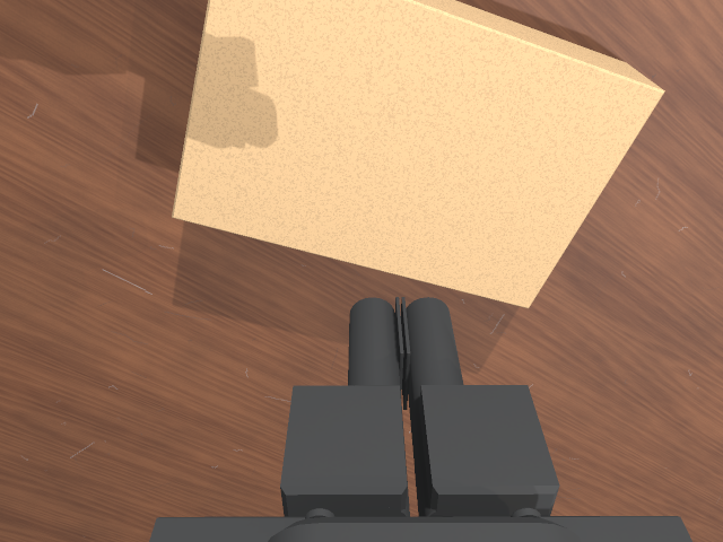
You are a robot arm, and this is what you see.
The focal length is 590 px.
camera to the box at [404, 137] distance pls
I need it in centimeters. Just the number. 21.9
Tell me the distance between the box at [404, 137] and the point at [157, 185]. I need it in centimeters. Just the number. 12.0
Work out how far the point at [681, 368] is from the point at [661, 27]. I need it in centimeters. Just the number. 20.3
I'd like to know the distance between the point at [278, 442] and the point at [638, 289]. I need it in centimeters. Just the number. 23.1
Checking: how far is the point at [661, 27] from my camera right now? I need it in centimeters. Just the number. 23.5
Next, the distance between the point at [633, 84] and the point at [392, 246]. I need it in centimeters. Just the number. 10.8
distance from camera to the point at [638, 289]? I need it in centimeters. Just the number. 31.1
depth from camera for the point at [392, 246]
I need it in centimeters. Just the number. 24.7
